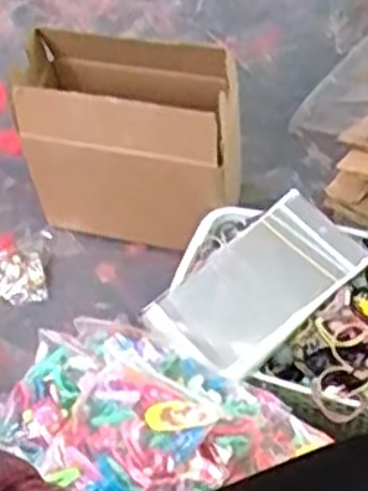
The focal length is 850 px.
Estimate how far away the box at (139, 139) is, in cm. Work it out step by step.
Endpoints: (12, 117), (240, 117)
True size ≈ 25.6 cm
Size in pixels = 240 - 12 = 228 px
Distance = focal length × true size / size in pixels = 850 × 25.6 / 228 = 95.4 cm
